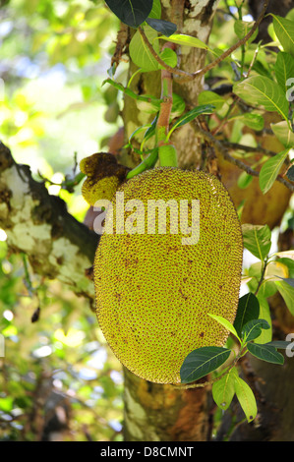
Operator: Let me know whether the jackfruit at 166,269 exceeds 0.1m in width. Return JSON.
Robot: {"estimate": true}
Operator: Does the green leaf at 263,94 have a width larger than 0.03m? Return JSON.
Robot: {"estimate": true}
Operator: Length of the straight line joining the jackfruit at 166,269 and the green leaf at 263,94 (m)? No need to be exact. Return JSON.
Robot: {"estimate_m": 0.4}
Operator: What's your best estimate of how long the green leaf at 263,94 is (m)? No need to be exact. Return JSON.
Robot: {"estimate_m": 0.1}
